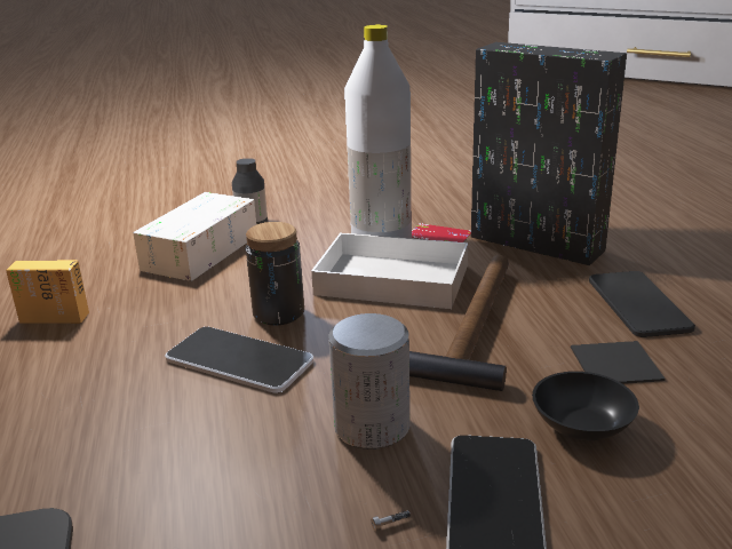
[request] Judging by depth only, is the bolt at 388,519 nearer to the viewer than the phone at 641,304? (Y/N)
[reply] Y
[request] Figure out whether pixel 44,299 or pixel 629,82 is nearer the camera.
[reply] I'd say pixel 44,299.
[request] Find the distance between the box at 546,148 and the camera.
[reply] The box at 546,148 sits about 106.1 centimetres away.
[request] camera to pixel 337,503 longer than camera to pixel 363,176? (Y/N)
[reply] N
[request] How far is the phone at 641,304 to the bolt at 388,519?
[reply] I'd say 47.3 centimetres.
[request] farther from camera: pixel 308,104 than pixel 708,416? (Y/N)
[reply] Y
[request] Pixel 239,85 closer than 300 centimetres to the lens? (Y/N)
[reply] Y
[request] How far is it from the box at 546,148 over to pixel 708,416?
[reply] Looks like 42.4 centimetres.
